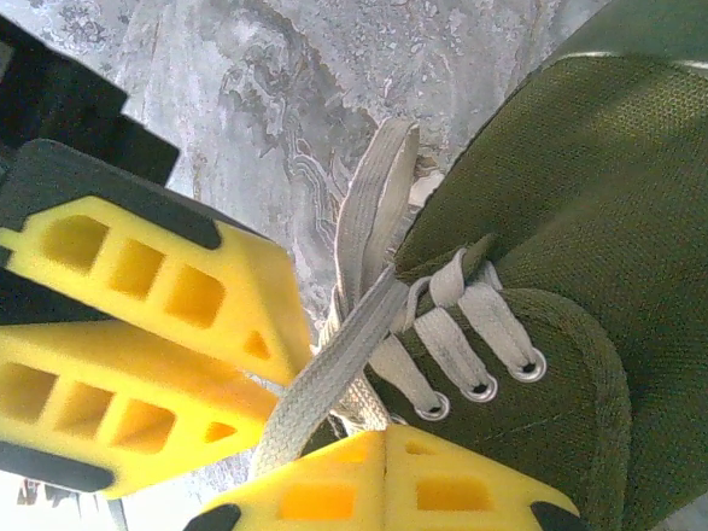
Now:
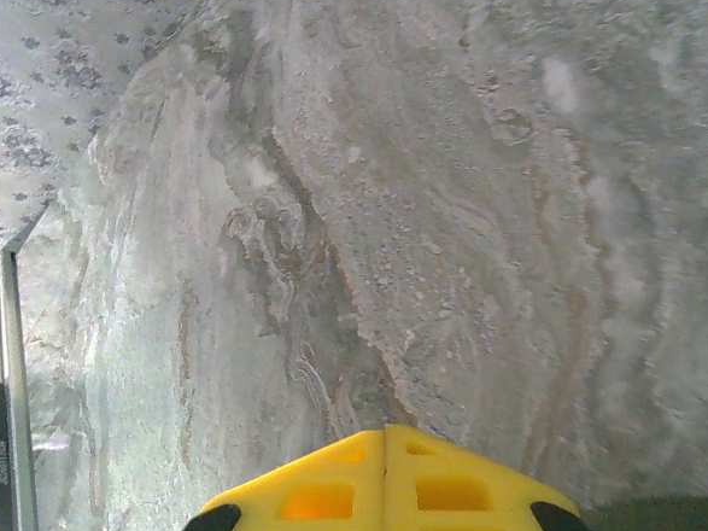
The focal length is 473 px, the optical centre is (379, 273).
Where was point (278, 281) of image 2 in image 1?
[271, 105]
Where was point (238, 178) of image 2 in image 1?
[227, 43]
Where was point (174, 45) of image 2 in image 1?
out of view
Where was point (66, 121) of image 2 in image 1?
hidden
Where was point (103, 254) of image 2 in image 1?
hidden
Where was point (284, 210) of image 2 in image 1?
[269, 46]
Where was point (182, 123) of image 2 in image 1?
[176, 29]
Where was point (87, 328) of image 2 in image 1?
hidden
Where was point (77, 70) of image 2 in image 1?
[81, 23]
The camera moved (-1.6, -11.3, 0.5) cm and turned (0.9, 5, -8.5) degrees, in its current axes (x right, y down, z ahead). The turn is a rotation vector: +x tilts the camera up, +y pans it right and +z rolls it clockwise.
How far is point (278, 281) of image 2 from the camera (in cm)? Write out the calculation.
Same point in image 1: (271, 105)
Lens distortion: small
Without the rotation = (271, 105) rotated by (-0.9, -5, 8.5) degrees = (254, 92)
Parallax in y = 92 - 281 = -189 px
Pixels from centre = 92 - 273 = -181 px
Depth = (focal length · move down - pixels from centre · move ahead) / parallax = (473 · (-11.3) - (-181) · 0.5) / (-189) = (-5344.9 - (-90.5)) / (-189) = -5254.4 / (-189) = 27.8 cm
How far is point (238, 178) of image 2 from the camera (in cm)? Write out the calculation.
Same point in image 1: (227, 43)
Lens distortion: small
Without the rotation = (227, 43) rotated by (-0.9, -5, 8.5) degrees = (218, 22)
Parallax in y = 22 - 178 = -156 px
Pixels from centre = 22 - 273 = -251 px
Depth = (focal length · move down - pixels from centre · move ahead) / parallax = (473 · (-11.3) - (-251) · 0.5) / (-156) = (-5344.9 - (-125.5)) / (-156) = -5219.4 / (-156) = 33.5 cm
